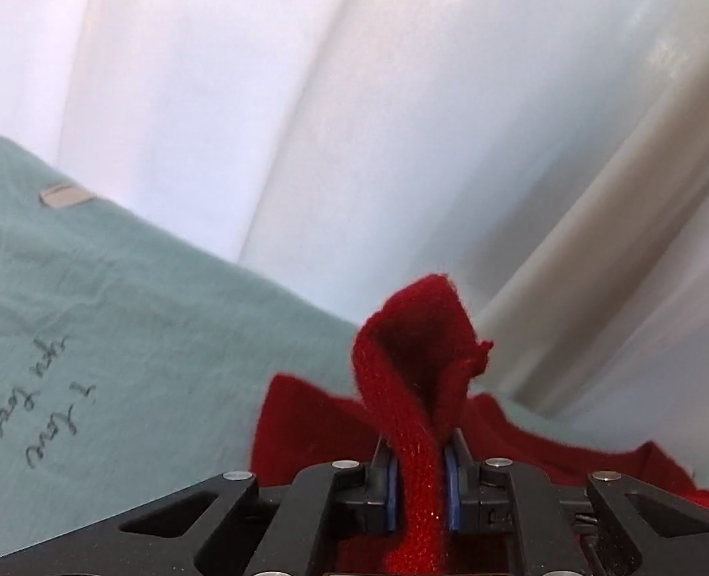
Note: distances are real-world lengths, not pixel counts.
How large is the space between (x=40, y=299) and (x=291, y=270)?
0.203 metres

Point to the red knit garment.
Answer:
(415, 348)

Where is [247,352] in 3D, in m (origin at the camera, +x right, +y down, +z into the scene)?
(-0.069, 0.040, 0.306)

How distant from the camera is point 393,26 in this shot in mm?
288

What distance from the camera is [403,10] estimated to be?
28.1cm

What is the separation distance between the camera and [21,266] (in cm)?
27.6

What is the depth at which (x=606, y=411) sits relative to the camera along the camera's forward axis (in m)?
0.453

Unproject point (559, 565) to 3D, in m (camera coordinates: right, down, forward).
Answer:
(0.028, 0.040, 0.057)

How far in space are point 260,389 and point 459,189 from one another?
197mm

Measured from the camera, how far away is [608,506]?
0.237 ft

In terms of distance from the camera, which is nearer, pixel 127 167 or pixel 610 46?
pixel 610 46

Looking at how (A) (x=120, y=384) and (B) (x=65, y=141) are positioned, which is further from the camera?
(B) (x=65, y=141)

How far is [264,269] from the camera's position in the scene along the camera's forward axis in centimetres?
40.4

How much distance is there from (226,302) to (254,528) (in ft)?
0.860

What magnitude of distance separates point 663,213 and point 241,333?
31.8cm

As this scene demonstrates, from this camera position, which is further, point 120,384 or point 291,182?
point 291,182

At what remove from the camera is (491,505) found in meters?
0.089

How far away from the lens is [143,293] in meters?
0.306

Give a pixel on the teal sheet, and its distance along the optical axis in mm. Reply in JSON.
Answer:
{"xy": [51, 295], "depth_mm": 271}
